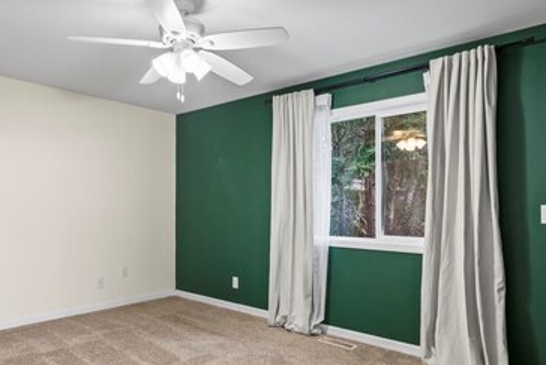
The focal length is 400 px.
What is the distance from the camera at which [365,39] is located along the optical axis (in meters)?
3.05

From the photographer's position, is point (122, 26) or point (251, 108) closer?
point (122, 26)

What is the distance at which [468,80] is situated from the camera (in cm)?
301

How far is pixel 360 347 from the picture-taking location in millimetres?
3364

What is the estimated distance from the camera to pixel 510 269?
114 inches

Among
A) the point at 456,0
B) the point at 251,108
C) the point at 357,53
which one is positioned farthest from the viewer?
the point at 251,108

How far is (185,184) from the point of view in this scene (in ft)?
16.7

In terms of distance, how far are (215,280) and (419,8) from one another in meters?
3.39

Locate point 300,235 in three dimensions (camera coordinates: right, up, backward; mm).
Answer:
(241, -500, -3816)

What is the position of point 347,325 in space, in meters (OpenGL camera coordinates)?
(0.64, -1.28, -3.62)

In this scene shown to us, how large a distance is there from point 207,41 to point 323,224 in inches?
82.1

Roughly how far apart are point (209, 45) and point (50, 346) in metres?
2.70

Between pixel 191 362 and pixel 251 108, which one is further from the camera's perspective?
pixel 251 108

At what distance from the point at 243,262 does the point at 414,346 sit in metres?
1.89

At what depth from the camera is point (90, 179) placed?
4275 mm

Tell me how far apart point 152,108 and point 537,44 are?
379 centimetres

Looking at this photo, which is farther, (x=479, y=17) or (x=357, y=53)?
(x=357, y=53)

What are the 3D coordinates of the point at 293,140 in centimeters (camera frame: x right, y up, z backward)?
(17, 40, -396)

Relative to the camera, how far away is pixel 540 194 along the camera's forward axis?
112 inches

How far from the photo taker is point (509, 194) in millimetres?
2931

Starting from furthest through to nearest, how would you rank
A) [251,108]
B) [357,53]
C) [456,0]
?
1. [251,108]
2. [357,53]
3. [456,0]

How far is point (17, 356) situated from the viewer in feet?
9.36

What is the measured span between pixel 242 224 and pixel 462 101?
2443mm
